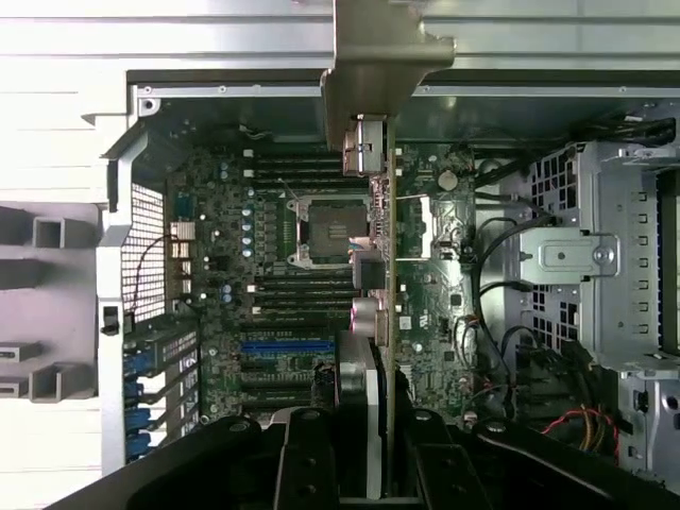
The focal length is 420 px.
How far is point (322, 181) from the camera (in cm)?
42.7
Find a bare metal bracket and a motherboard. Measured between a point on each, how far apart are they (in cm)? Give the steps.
Bare metal bracket: at (560, 255), depth ≈ 35.3 cm
Motherboard: at (274, 209), depth ≈ 42.6 cm
Difference across the image ≈ 25.8 cm
Depth difference = 42.6 − 35.3 = 7.3 cm
Total distance = √(difference across the image² + depth difference²) = √(25.8² + 7.3²) = 26.8 cm
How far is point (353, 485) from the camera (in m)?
0.112
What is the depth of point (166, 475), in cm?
8.0
